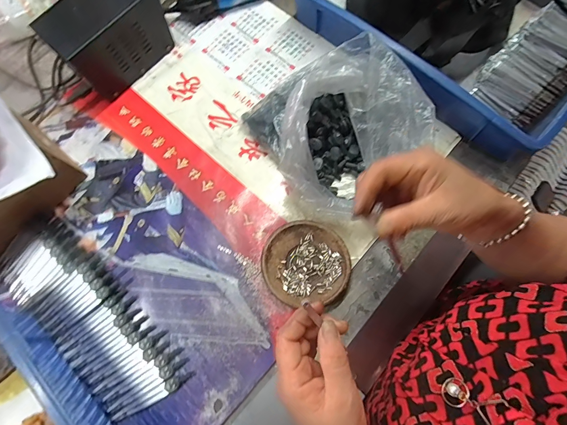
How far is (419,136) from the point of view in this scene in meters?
0.391

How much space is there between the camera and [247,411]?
37.1cm

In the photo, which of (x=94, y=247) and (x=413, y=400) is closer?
(x=413, y=400)

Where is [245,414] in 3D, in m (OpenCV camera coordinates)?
(-0.044, 0.238, 0.370)

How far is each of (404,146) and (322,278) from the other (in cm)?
20.2

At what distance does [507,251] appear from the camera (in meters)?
0.338

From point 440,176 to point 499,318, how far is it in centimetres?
13.0

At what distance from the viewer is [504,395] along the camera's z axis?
0.228 meters

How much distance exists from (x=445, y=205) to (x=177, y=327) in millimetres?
354

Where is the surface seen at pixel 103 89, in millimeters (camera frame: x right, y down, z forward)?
(-278, -190, 484)

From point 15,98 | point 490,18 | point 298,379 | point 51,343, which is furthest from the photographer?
point 15,98

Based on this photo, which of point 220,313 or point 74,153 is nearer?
point 220,313

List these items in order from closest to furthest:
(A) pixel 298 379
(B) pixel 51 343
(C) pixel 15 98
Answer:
(A) pixel 298 379
(B) pixel 51 343
(C) pixel 15 98

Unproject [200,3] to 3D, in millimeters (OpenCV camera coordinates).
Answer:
(-137, -345, 516)

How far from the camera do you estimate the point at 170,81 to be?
514 mm

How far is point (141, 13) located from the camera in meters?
0.455

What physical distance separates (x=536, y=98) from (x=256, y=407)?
54.1cm

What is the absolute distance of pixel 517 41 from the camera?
43.1 cm

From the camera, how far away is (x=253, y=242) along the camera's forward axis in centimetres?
44.1

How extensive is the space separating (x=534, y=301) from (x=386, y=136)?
245 millimetres

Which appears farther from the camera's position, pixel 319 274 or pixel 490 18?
pixel 490 18

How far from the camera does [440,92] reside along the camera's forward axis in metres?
0.414

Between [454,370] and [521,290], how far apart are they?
0.301 feet
